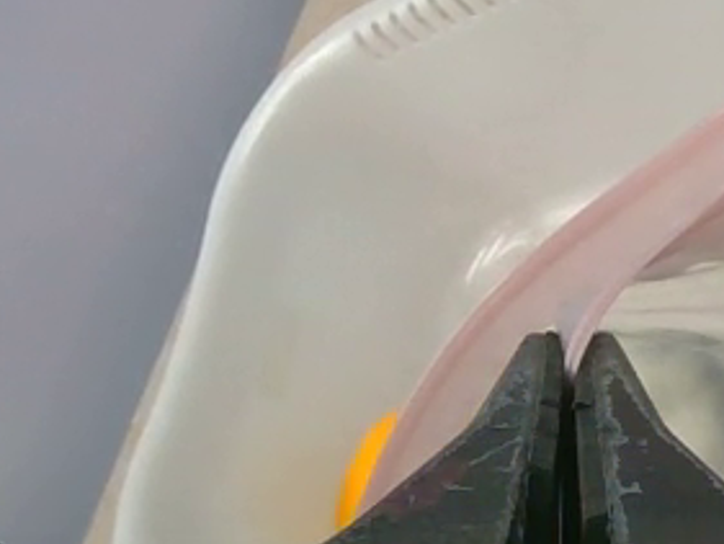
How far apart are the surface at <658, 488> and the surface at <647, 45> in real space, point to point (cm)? 40.0cm.
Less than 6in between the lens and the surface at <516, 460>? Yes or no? Yes.
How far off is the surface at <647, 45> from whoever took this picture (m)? 0.462m.
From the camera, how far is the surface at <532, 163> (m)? 0.557m.
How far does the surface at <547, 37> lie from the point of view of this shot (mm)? 478mm.
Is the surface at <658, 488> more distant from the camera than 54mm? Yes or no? Yes.
